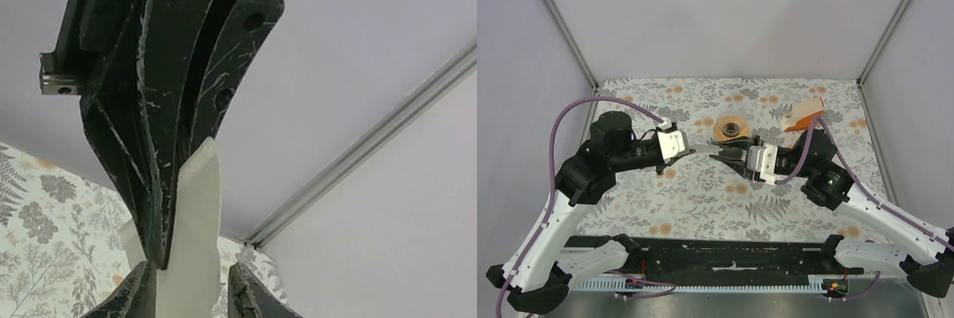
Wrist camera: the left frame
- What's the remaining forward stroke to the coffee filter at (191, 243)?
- 1.4 inches
